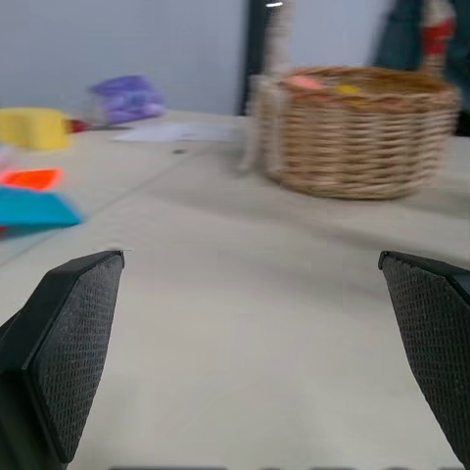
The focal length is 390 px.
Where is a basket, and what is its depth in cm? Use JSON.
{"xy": [355, 126], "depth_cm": 35.6}
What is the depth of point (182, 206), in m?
0.378
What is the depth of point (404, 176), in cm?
38.2
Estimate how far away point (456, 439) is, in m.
0.070
